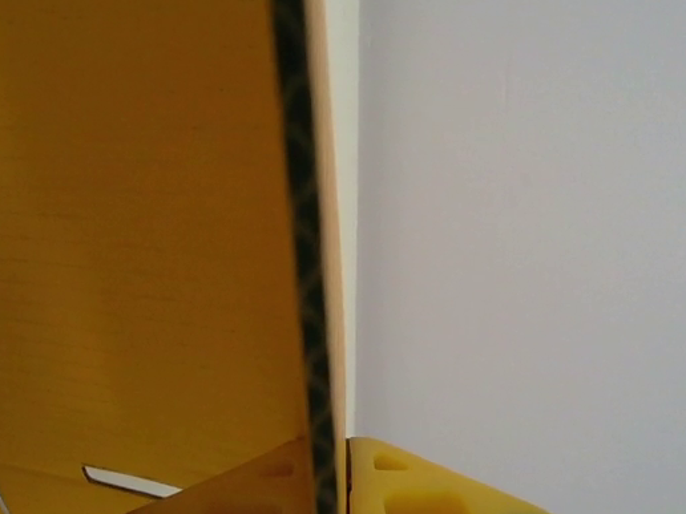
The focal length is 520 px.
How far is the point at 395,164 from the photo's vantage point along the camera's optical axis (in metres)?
0.48

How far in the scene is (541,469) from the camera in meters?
0.52

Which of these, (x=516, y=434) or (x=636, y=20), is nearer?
(x=636, y=20)

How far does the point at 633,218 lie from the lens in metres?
0.43

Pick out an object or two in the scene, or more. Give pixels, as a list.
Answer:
- raised panel (100, 191)

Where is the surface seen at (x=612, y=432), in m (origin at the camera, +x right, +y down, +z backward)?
(0.254, 0.166, -0.490)

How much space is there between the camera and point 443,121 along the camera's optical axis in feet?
1.49

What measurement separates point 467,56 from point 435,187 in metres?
0.11

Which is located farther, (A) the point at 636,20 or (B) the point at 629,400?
(B) the point at 629,400

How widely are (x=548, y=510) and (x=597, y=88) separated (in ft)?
1.36

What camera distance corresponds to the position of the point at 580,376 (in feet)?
1.59

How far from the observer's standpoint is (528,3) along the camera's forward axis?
1.346ft

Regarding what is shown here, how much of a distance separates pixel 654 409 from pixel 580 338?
9.5 centimetres

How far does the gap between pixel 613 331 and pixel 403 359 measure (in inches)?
7.67

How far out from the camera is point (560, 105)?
0.42m

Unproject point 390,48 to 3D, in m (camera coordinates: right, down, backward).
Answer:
(0.040, -0.178, -0.448)

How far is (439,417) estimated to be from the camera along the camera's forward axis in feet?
1.77
